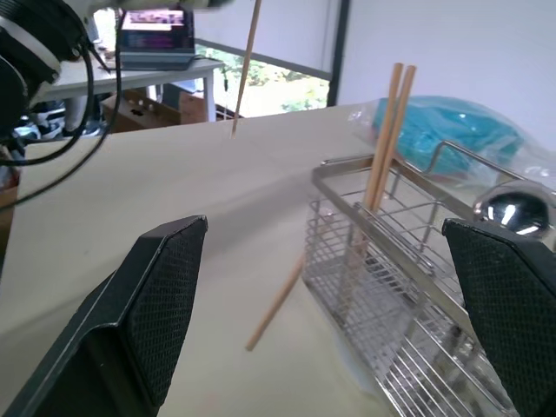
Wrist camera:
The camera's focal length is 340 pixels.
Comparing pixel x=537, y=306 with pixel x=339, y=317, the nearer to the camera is pixel x=537, y=306.
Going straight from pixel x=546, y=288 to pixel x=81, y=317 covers 8.5 centimetres.
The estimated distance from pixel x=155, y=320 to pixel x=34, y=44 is 26.8 centimetres.
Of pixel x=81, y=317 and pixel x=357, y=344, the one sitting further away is pixel x=357, y=344.
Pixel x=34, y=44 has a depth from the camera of 24.2 centimetres.
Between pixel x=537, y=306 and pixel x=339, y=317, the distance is 27.3 centimetres.
